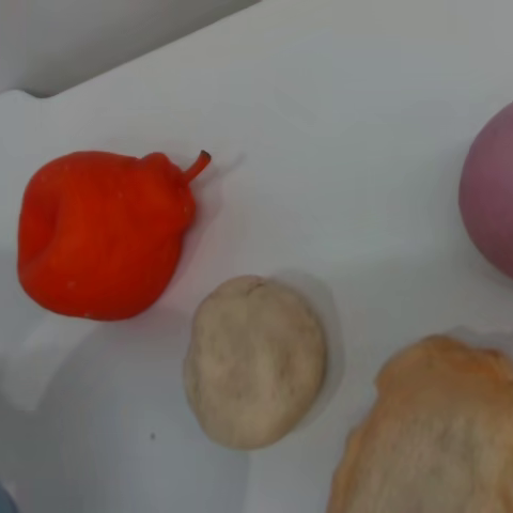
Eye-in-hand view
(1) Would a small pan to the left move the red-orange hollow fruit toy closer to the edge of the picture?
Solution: no
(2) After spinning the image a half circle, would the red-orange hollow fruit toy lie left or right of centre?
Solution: right
